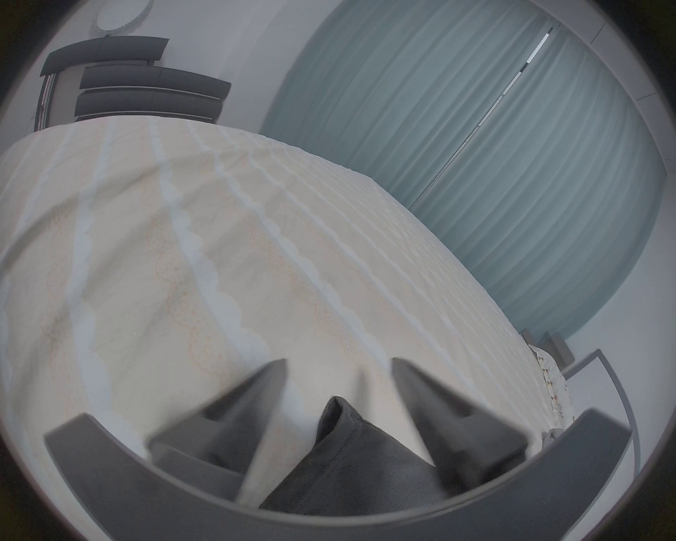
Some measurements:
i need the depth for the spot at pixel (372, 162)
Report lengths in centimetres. Around 118.8 cm.
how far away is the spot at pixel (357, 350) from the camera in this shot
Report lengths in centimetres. Around 12.6 cm.
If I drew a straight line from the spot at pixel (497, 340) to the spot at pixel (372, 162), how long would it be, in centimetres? Around 127.9 cm.
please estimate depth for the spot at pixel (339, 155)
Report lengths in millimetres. Around 1288 mm.
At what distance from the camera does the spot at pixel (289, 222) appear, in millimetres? Around 191 mm.
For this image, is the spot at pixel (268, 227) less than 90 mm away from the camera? No.
